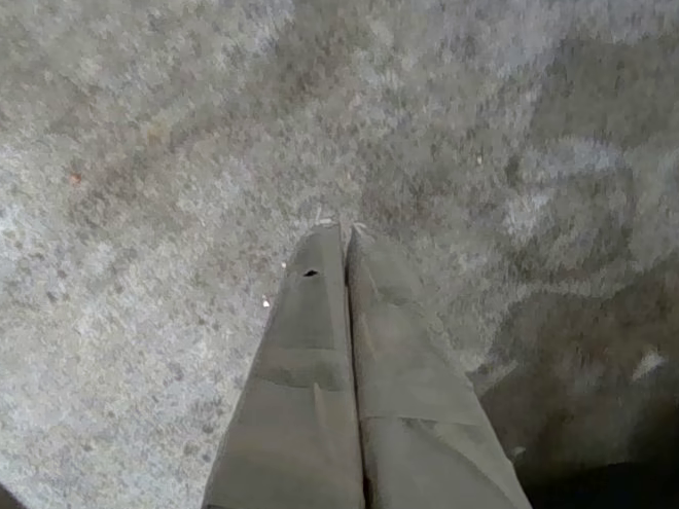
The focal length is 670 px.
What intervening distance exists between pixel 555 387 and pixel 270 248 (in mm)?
236

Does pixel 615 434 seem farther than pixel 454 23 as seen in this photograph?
Yes

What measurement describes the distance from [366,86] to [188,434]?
291mm

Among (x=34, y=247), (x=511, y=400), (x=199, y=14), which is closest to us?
(x=199, y=14)

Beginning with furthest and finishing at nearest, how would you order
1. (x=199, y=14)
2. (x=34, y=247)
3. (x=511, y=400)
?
(x=511, y=400) → (x=34, y=247) → (x=199, y=14)

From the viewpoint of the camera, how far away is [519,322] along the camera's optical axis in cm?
49.3

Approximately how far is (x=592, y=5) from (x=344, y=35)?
15.6 cm

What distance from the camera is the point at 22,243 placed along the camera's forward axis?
0.465 meters

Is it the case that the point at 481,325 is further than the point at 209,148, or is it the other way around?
the point at 481,325

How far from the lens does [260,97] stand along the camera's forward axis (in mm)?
445

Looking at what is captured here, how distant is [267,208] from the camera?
18.28 inches

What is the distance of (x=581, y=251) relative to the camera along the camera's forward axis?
48.0 cm

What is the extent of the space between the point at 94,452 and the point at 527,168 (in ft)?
1.277

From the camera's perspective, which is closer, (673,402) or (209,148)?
(209,148)

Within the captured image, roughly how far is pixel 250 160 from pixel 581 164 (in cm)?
22.3

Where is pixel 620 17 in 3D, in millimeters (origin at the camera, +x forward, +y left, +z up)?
(441, -176, 149)

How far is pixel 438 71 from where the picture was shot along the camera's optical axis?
445 millimetres

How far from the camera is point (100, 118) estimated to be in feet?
1.459

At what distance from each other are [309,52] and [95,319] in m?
0.245

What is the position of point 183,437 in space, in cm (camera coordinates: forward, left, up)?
(50.9, 12.3, -14.3)

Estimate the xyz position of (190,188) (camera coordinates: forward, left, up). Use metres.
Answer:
(0.459, 0.104, 0.046)

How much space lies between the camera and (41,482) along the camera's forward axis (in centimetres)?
51.5

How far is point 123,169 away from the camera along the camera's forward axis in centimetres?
45.4
